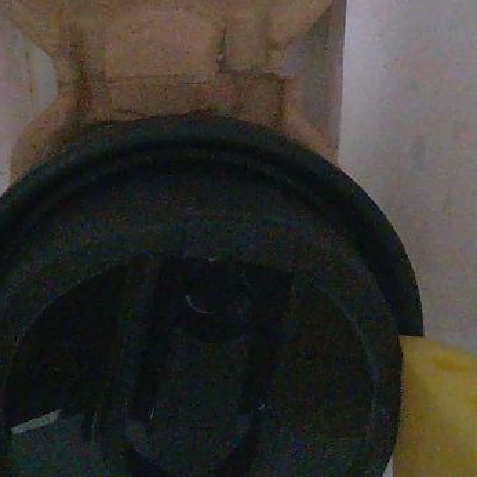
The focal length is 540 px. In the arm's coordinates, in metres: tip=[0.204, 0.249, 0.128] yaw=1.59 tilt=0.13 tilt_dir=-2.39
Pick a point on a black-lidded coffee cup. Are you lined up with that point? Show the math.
Black-lidded coffee cup: pixel (186, 303)
Spot straight below the gripper: (187, 369)
Offset right in the picture ≈ 0.001 m
Offset up in the picture ≈ 0.020 m
Picture right, in the arm's axes = (cos(yaw), sin(yaw)) = (cos(1.59), sin(1.59)) = (-0.019, 1.000)
Picture up, in the arm's axes = (-sin(yaw), cos(yaw)) = (-1.000, -0.019)
Move = offset right × picture right + offset up × picture up = 0.001 × (-0.019, 1.000) + 0.020 × (-1.000, -0.019) = (-0.020, 0.001) m
Target = tip + move = (0.204, 0.249) + (-0.020, 0.001) = (0.184, 0.250) m
Length of the move = √((-0.020)² + 0.001²) = 0.02002 m
Lined up (within 0.02 m)? 0.02002 ≥ 0.02, so no
